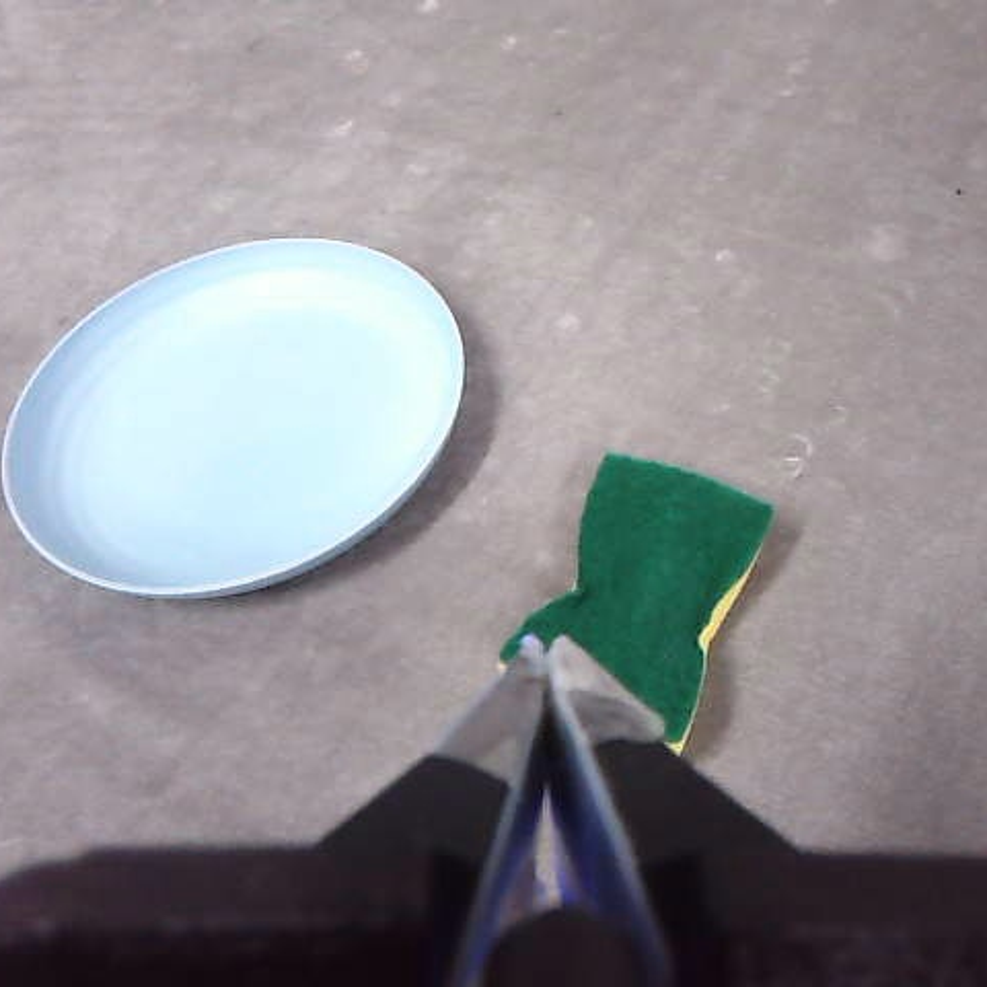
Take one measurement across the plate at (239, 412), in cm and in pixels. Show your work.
Physical size ≈ 19.8 cm
Edge pixels: (4, 497), (462, 344)
Size in pixels = sqrt((462 - 4)^2 + (497 - 344)^2) = 483 px
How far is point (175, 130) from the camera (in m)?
0.569
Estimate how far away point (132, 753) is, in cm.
33.8
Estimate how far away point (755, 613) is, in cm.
34.3
